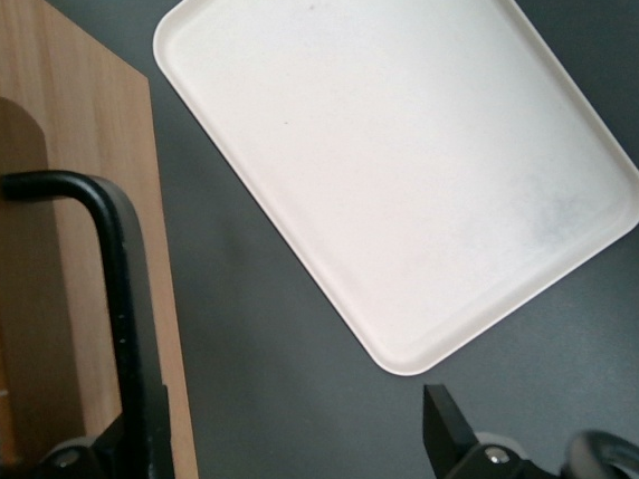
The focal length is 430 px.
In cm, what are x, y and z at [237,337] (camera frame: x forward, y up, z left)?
(39.1, -9.0, 7.5)

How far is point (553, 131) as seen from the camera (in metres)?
0.36

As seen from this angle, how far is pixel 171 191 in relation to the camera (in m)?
0.39

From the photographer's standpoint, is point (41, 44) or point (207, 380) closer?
point (41, 44)

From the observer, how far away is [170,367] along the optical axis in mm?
223

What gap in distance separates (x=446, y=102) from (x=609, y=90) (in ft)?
0.44

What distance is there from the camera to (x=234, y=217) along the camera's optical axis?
385 millimetres

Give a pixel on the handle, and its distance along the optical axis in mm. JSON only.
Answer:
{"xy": [124, 300], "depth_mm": 111}

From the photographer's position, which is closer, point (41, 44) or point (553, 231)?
point (41, 44)

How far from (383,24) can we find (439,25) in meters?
0.05

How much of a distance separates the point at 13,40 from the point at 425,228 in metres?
0.31

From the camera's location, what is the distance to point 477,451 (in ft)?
0.33

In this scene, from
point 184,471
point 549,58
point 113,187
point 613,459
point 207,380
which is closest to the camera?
point 613,459

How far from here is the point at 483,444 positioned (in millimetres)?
105

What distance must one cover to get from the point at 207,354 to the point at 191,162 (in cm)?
17.6

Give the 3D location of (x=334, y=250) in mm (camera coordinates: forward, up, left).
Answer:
(379, -10, -13)

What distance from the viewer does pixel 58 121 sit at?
0.15m

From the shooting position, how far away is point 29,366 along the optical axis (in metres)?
0.12
